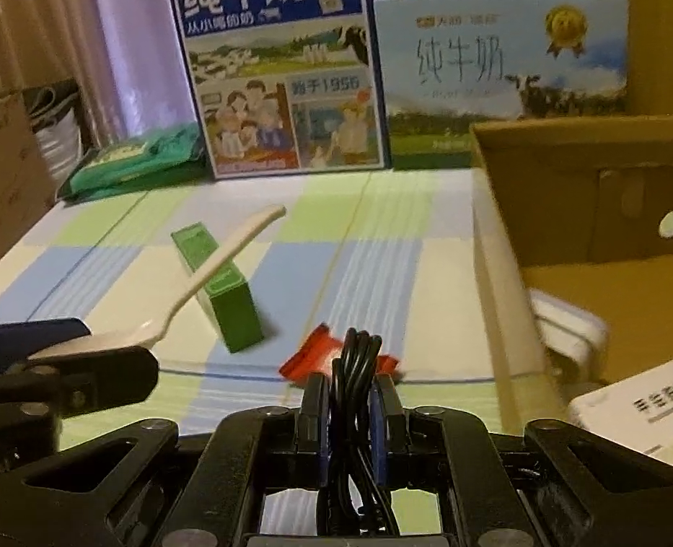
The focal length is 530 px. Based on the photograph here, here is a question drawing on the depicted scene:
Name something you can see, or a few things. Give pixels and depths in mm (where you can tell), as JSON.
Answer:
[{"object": "red snack packet", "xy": [309, 354], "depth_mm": 368}, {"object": "white printed carton", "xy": [666, 419], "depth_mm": 233}, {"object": "coiled black cable", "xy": [354, 372]}]

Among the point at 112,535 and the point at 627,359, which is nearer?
the point at 112,535

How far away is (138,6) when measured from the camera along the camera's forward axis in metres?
1.431

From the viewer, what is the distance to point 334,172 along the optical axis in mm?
639

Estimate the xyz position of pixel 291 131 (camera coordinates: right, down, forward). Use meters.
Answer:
(-0.053, -0.165, 0.616)

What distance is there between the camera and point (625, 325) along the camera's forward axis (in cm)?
36.2

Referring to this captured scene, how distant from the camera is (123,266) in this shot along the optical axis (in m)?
0.535

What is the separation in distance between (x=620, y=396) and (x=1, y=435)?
0.261 m

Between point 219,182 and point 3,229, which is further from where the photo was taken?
point 3,229

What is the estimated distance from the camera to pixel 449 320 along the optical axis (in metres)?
0.403

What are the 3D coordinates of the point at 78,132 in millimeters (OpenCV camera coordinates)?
(-819, -441, 1540)

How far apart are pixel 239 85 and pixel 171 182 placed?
166 mm

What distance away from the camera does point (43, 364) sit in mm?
134

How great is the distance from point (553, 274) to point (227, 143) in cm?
41.0

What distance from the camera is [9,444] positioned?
0.093 meters

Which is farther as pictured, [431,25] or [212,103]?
[212,103]

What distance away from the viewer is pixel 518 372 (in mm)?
230

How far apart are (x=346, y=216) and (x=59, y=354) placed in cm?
41.8
